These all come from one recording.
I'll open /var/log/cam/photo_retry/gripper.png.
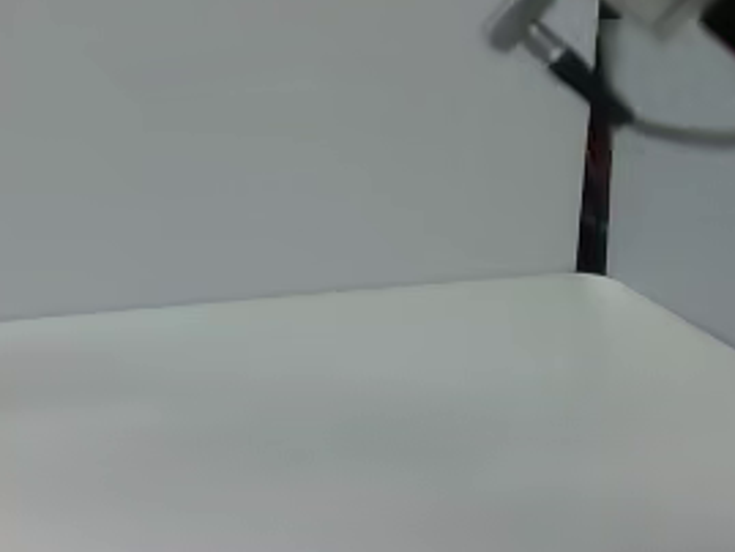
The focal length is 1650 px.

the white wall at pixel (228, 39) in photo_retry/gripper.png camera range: 0.88 meters
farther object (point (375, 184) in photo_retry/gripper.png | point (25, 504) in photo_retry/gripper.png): point (375, 184) in photo_retry/gripper.png
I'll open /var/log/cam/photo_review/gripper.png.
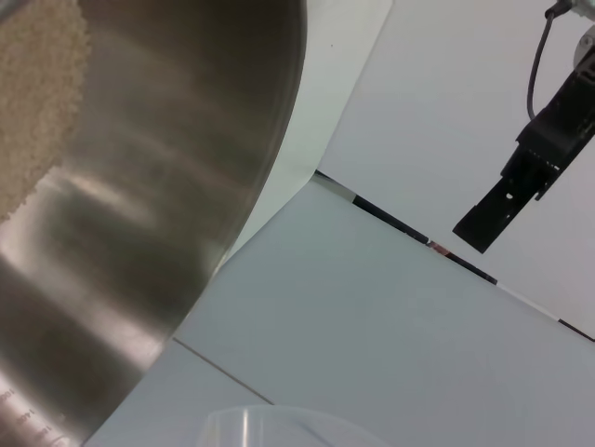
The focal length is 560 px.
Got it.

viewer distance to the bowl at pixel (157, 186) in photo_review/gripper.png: 0.28 meters
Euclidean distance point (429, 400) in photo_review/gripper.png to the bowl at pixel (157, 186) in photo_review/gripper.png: 0.48 meters
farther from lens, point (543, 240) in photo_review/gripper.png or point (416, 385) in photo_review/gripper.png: point (543, 240) in photo_review/gripper.png
